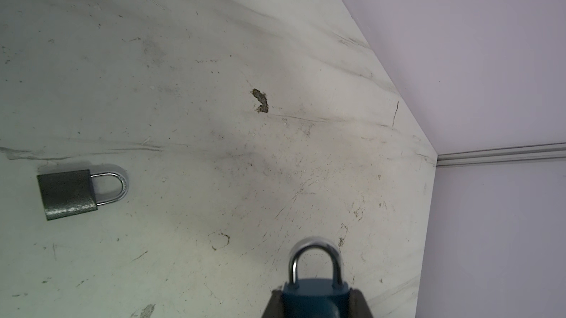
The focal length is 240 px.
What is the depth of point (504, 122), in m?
0.602
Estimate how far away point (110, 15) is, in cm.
21.5
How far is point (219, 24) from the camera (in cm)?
28.5
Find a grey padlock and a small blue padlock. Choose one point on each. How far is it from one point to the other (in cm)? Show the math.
Grey padlock: pixel (67, 191), depth ~ 18.2 cm
Small blue padlock: pixel (315, 299), depth ~ 8.4 cm
Difference in the image plane ~ 19.0 cm
Depth difference = 18.2 - 8.4 = 9.8 cm
Total distance = sqrt(difference in the image plane**2 + depth difference**2) = sqrt(19.0**2 + 9.8**2) = 21.4 cm
